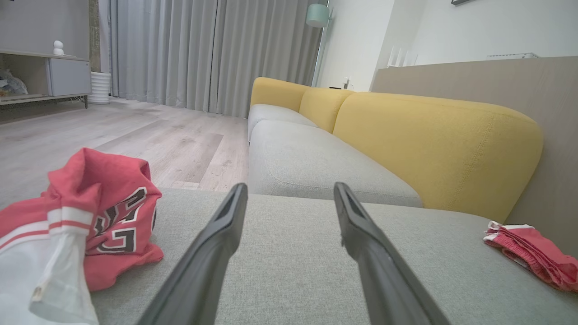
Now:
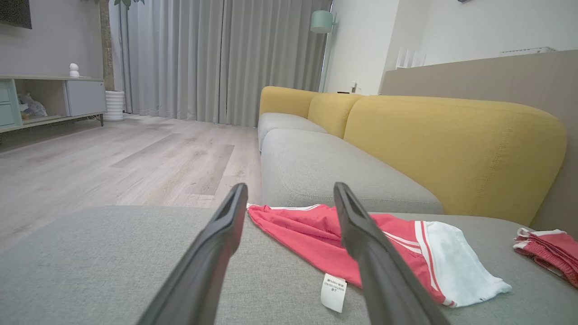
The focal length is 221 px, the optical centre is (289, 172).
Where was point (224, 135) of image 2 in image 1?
[213, 124]
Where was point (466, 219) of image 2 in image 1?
[443, 213]
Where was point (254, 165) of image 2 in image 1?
[243, 155]
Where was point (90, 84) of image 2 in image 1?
[74, 63]
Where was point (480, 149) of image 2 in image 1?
[461, 147]
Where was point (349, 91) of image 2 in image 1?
[341, 87]
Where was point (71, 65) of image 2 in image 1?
[56, 42]
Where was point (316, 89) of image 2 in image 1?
[309, 83]
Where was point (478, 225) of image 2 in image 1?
[453, 218]
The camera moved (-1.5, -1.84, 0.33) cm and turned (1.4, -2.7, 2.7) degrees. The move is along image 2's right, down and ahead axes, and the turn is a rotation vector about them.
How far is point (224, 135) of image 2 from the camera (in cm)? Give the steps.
In image 1: (213, 124)
Lens distortion: small
Without the rotation = (213, 124) rotated by (-1.4, 2.7, -2.7) degrees = (223, 134)
Parallax in x = 223 - 224 = -1 px, too small to triangulate
Depth ≈ 271.5 cm
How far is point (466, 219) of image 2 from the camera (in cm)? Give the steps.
In image 1: (443, 213)
Lens distortion: small
Without the rotation = (443, 213) rotated by (-1.4, 2.7, -2.7) degrees = (462, 212)
Parallax in y = 212 - 219 = -7 px, too small to triangulate
Depth ≈ 53.6 cm
